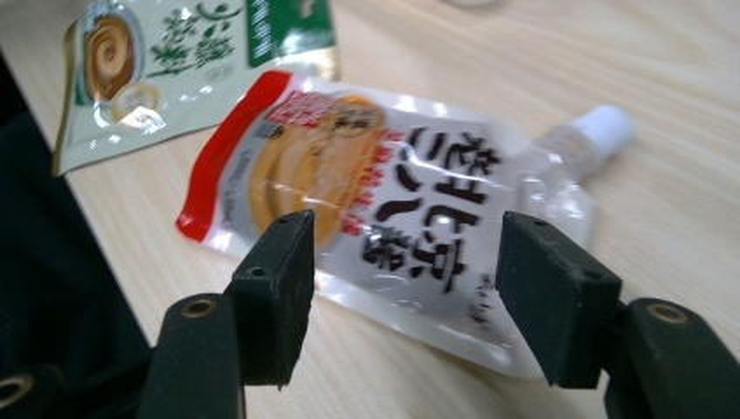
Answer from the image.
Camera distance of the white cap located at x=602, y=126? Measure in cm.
about 13.1 centimetres
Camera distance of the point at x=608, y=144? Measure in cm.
about 13.1 centimetres
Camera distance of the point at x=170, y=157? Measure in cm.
about 19.9 centimetres
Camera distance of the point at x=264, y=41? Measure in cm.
about 20.6 centimetres
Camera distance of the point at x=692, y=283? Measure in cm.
about 11.9 centimetres
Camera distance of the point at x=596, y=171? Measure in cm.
about 13.9 centimetres
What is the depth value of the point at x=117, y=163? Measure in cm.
about 20.9 centimetres
